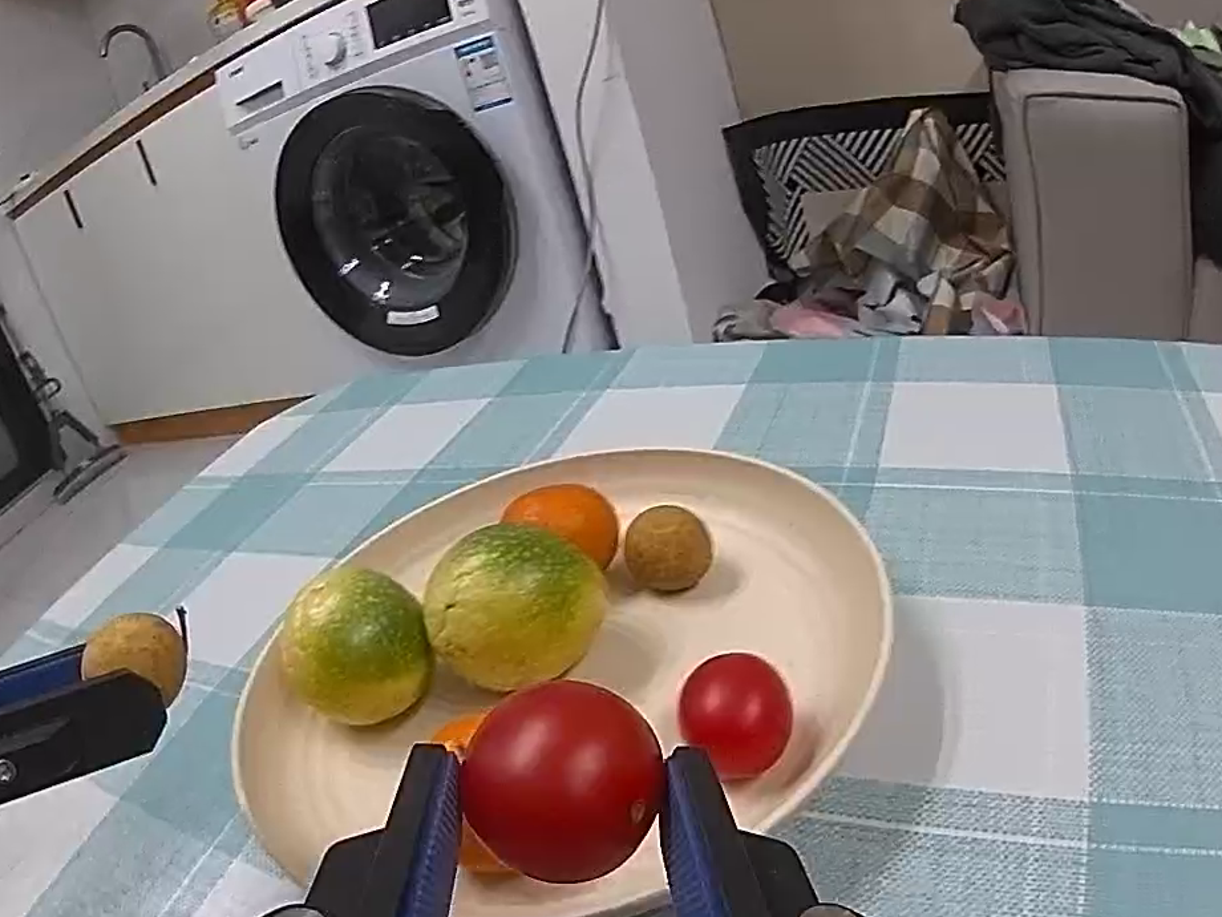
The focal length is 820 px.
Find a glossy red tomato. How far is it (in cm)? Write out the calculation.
Pixel: (559, 774)
Edges: (513, 867), (611, 694)
Size in the image = √((611 - 513)² + (867 - 694)²) = 199 px
True size ≈ 2.9 cm
Distance from the camera = focal length · true size / size in the image = 820 · 2.9 / 199 = 11.9 cm
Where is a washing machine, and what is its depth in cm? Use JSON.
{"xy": [397, 132], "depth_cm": 109.5}
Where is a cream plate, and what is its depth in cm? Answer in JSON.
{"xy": [796, 588], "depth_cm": 24.5}
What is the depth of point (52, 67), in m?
1.748
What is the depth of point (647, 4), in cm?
102.6
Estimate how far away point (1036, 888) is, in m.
0.149
